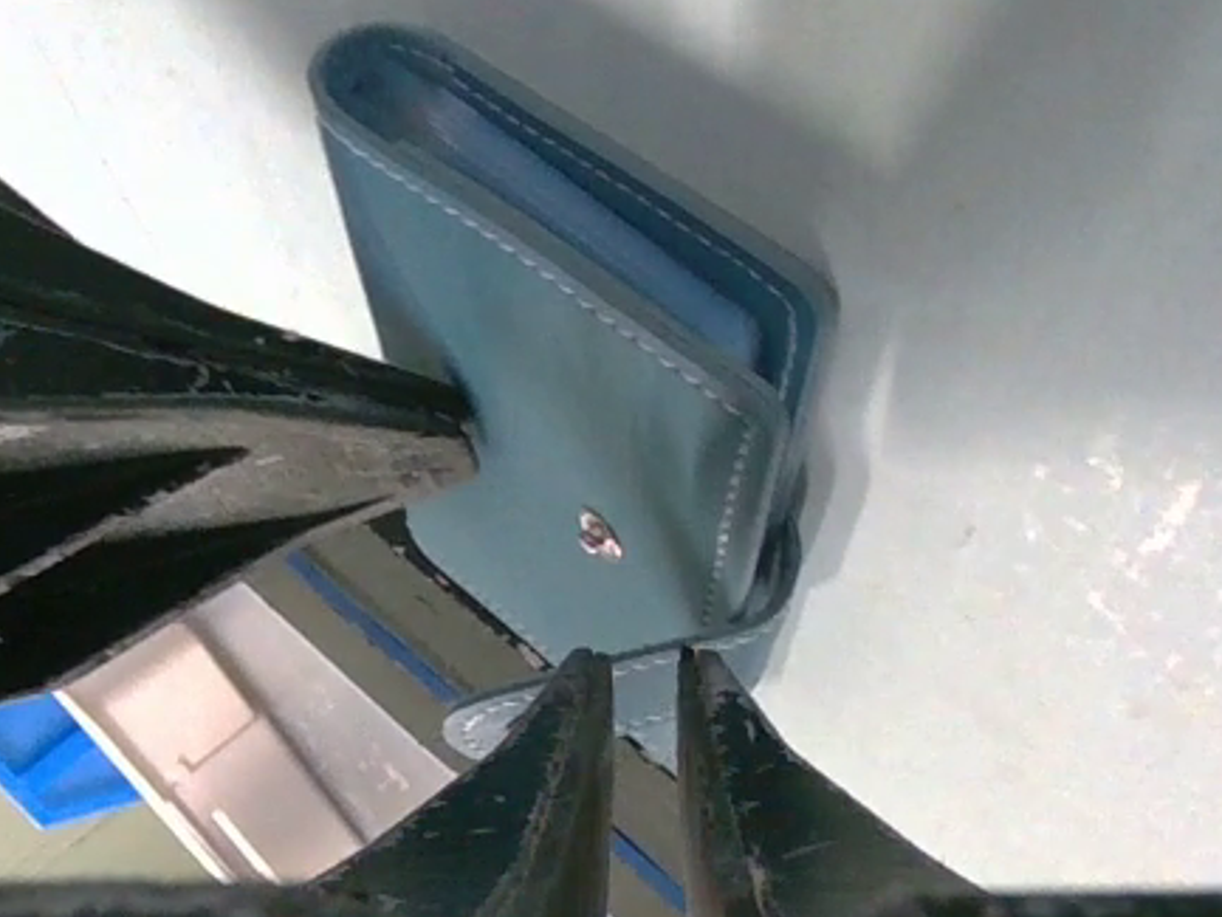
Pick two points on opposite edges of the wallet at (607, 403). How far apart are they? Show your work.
Actual size ≈ 7.9 cm
Opposite edges: (327, 153), (797, 573)
Size in pixels = sqrt((797 - 327)^2 + (573 - 153)^2) = 630 px
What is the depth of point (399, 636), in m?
0.332
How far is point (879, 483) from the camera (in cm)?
14.8
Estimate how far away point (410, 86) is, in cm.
15.2
